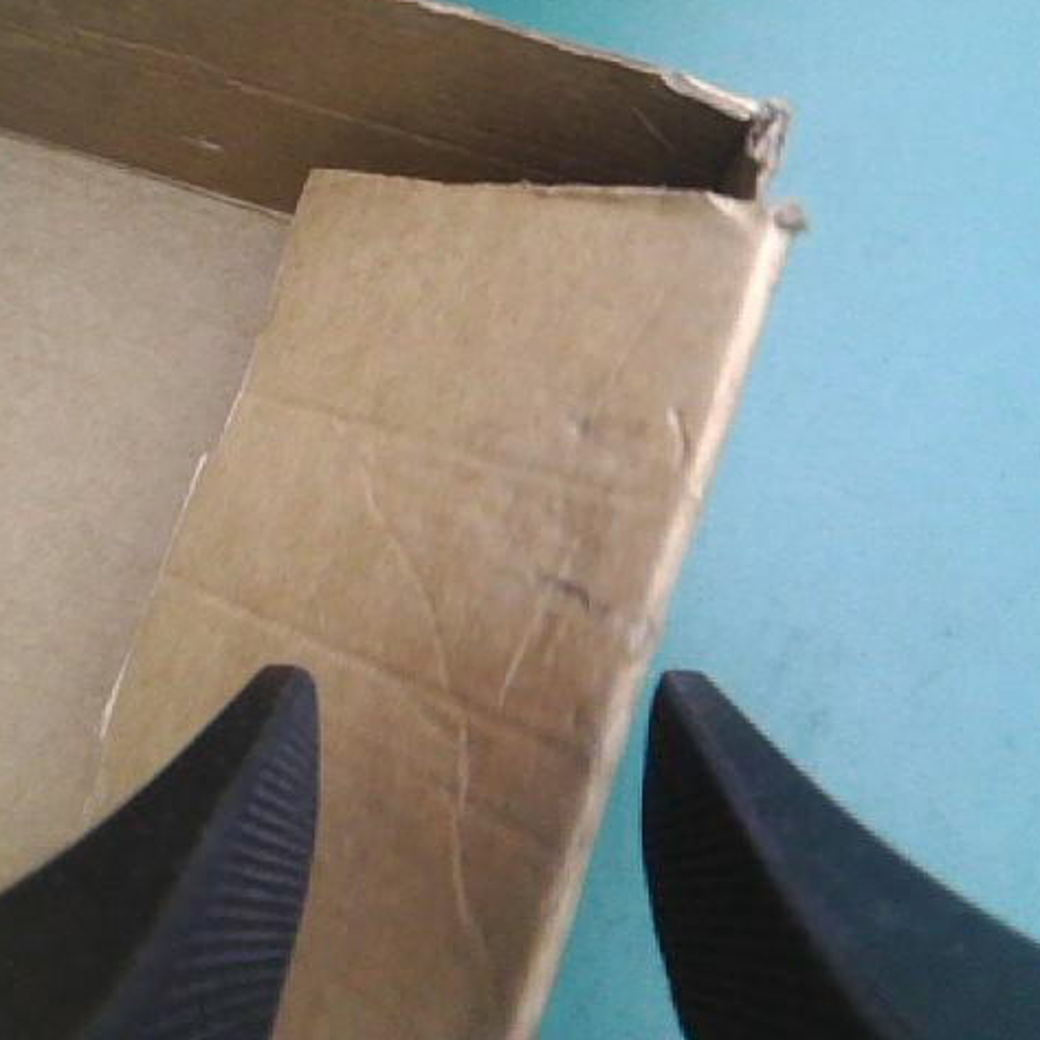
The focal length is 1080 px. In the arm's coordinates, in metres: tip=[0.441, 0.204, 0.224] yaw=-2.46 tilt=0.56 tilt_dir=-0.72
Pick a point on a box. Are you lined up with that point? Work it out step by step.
Box: pixel (53, 522)
Where the gripper would land: (528, 706)
Error right in the image: about -0.113 m
Error up in the image: about 0.040 m
Image right, in the arm's axes = (cos(yaw), sin(yaw)) = (cos(-2.46), sin(-2.46)) = (-0.777, -0.630)
Image up, in the arm's axes = (-sin(yaw), cos(yaw)) = (0.630, -0.777)
Move = error right * image right + error up * image up = -0.113 * (-0.777, -0.630) + 0.040 * (0.630, -0.777) = (0.113, 0.040) m
Target = tip + move = (0.441, 0.204) + (0.113, 0.040) = (0.554, 0.244) m
Distance to move = sqrt(0.113^2 + 0.040^2) = 0.120 m
Lined up (within 0.02 m)? 0.120 >= 0.02, so no
